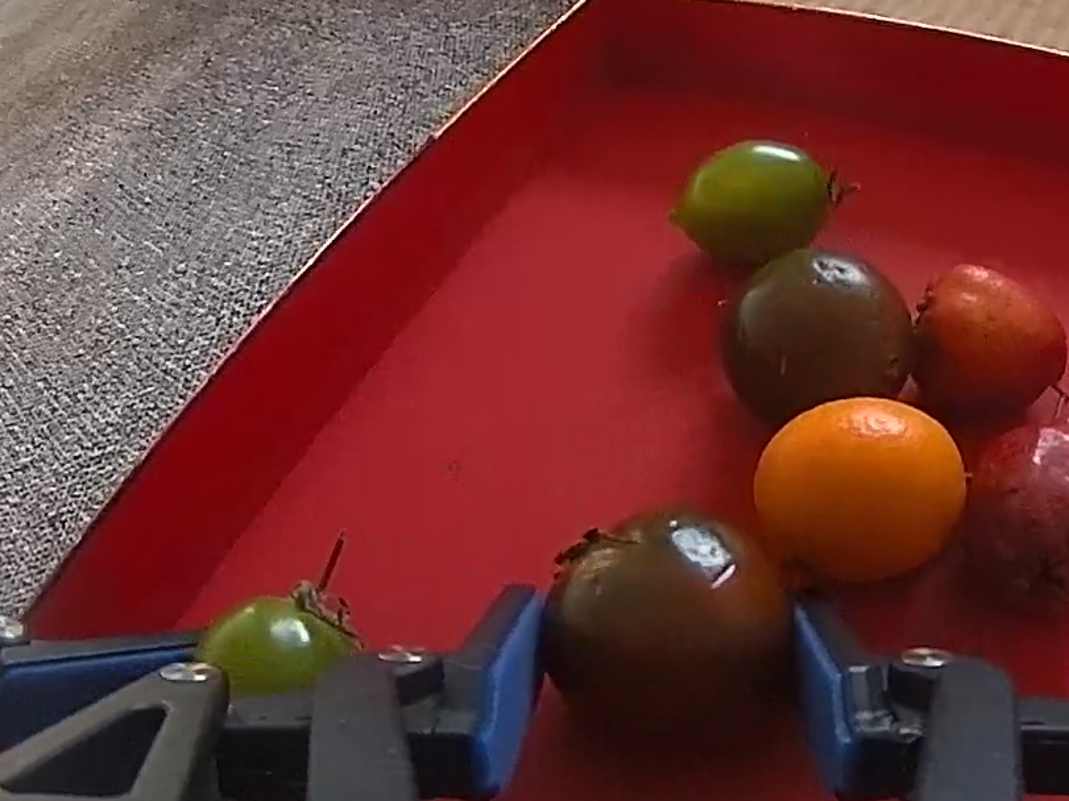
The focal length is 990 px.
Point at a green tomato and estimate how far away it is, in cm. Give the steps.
Position in the image: (754, 202)
Edge pixels: (705, 254), (805, 150)
Apparent size = sqrt((805 - 705)**2 + (254 - 150)**2) = 144 px
Real size ~ 3.4 cm
Depth = focal length * real size / apparent size = 990 * 3.4 / 144 = 23.4 cm
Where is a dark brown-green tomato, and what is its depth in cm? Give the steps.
Position in the image: (668, 617)
Edge pixels: (546, 623), (791, 623)
Apparent size = 791 - 546 = 245 px
Real size ~ 3.4 cm
Depth = focal length * real size / apparent size = 990 * 3.4 / 245 = 13.7 cm
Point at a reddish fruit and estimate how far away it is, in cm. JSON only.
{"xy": [987, 340], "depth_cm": 18.5}
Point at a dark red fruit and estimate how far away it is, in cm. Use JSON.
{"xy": [1044, 511], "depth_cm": 15.5}
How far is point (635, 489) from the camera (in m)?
0.199
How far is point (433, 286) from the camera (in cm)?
24.5
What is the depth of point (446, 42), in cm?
35.4
